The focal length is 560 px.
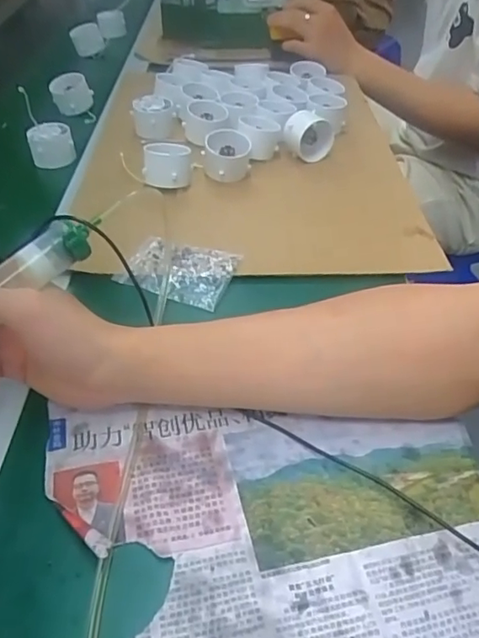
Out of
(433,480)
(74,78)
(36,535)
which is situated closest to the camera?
(36,535)

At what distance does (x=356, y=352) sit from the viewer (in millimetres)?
355

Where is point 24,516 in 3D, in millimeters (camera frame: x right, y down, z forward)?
(-124, 114, 327)

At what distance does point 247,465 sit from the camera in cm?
35.8

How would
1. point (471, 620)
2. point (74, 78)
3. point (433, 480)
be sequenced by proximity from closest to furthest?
point (471, 620)
point (433, 480)
point (74, 78)

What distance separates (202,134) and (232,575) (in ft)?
1.703

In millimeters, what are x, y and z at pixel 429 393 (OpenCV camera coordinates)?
(120, 47, 357)

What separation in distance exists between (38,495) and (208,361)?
0.420 feet

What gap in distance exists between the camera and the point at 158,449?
0.366 m

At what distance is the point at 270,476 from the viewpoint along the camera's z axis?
0.352 metres

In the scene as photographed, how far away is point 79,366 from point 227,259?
20.0 centimetres

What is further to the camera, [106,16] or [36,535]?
[106,16]

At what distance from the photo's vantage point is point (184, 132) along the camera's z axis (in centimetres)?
69.6

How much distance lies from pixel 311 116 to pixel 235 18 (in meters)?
0.421

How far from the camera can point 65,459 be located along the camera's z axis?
1.170ft

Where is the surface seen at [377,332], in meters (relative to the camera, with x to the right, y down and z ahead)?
(0.087, 0.008, 0.356)

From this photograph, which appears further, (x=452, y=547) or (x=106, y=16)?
(x=106, y=16)

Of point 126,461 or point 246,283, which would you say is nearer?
point 126,461

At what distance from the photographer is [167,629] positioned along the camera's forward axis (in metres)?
0.285

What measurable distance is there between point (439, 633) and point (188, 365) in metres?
0.198

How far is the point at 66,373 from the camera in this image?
351mm

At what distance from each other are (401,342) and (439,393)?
0.042 metres

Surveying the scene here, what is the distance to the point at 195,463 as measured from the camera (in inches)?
14.12
